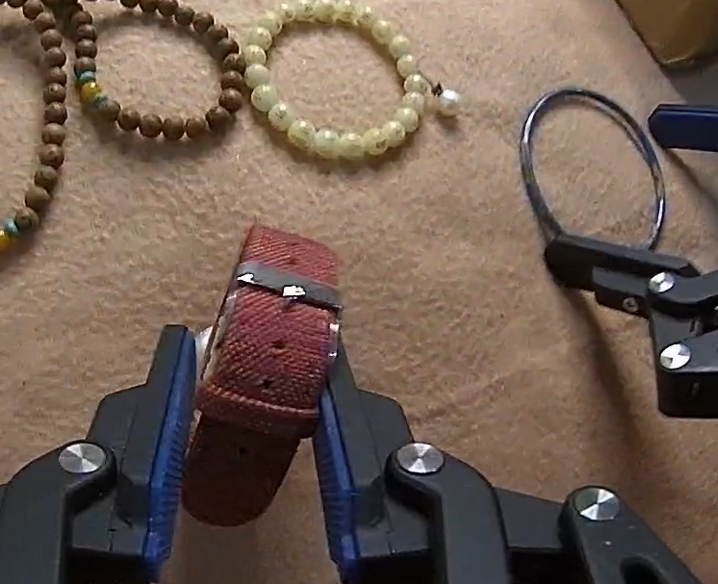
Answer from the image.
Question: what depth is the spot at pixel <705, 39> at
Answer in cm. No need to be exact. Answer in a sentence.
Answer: The estimated depth of the spot at pixel <705, 39> from the camera is 21cm.

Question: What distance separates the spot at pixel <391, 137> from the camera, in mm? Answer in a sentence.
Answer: In this image, the depth of the spot at pixel <391, 137> is roughly 174mm.

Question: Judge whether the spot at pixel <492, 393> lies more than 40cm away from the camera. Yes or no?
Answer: no

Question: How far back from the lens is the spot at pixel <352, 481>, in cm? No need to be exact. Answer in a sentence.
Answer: From the viewpoint of this photo, the spot at pixel <352, 481> is 8cm away.

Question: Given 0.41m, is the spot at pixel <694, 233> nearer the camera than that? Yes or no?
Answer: yes

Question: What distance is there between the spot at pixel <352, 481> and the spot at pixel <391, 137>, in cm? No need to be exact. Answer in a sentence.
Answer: The real-world distance between the spot at pixel <352, 481> and the spot at pixel <391, 137> is approximately 12cm.

